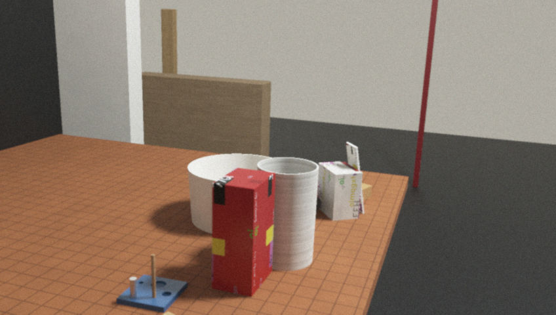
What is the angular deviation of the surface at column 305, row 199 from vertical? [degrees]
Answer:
1°
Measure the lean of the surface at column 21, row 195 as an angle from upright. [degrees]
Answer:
90°
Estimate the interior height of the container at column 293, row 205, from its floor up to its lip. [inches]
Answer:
5.9 inches
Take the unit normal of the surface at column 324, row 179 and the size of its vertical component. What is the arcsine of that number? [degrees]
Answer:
0°
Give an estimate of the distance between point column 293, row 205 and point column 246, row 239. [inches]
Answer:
4.0 inches
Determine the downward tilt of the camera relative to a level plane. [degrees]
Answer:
15°
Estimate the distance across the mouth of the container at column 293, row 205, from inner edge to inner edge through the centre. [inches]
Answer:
3.5 inches
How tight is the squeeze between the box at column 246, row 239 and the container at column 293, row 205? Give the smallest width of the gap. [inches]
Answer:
0.2 inches
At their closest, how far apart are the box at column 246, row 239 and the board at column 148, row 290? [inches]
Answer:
1.3 inches
